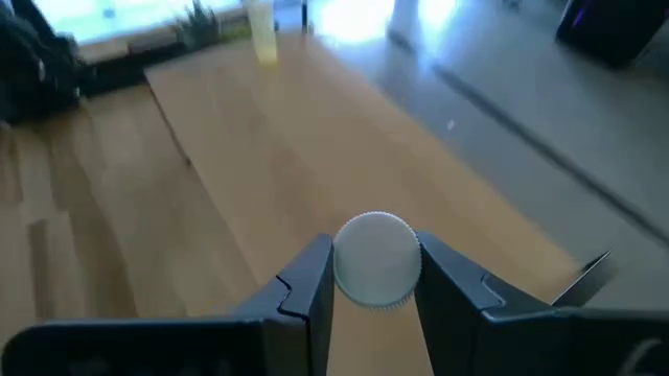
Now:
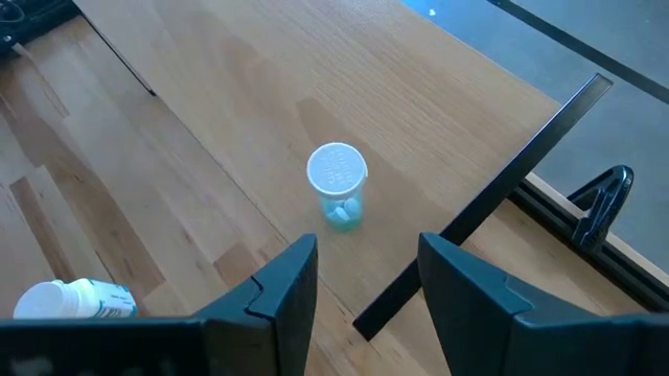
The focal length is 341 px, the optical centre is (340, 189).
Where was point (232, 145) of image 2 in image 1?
[262, 245]
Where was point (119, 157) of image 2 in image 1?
[141, 217]
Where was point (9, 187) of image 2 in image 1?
[26, 226]
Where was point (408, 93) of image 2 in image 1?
[435, 226]
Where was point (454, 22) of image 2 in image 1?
[470, 137]
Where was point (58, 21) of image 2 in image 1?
[125, 84]
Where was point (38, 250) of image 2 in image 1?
[31, 298]
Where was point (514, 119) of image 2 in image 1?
[535, 272]
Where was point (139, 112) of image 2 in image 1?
[172, 178]
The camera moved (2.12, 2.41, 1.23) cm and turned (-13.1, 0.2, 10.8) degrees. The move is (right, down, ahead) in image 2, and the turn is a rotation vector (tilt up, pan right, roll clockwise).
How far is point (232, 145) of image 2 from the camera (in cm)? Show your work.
Same point in image 1: (262, 245)
Lens distortion: small
With the camera's turn undone = (262, 245) rotated by (13.1, -0.2, -10.8) degrees = (266, 180)
Parallax in y = 180 - 145 = 35 px
Pixels from centre = 180 - 189 = -9 px
Depth = (focal length * move down - pixels from centre * move ahead) / parallax = (341 * 2.41 - (-9) * 1.23) / 35 = (821.81 - (-11.07)) / 35 = 832.88 / 35 = 23.8 cm
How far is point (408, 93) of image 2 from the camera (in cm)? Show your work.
Same point in image 1: (435, 226)
Lens distortion: small
With the camera's turn undone = (435, 226) rotated by (13.1, -0.2, -10.8) degrees = (432, 130)
Parallax in y = 130 - 93 = 37 px
Pixels from centre = 130 - 189 = -59 px
Depth = (focal length * move down - pixels from centre * move ahead) / parallax = (341 * 2.41 - (-59) * 1.23) / 37 = (821.81 - (-72.57)) / 37 = 894.38 / 37 = 24.2 cm
